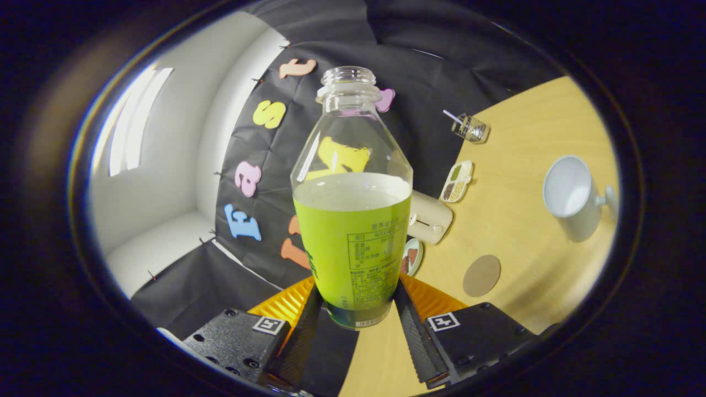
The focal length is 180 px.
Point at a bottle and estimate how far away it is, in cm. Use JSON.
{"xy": [351, 171], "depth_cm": 7.7}
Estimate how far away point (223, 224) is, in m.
1.053
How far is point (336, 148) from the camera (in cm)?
7.8
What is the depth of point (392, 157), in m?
0.082
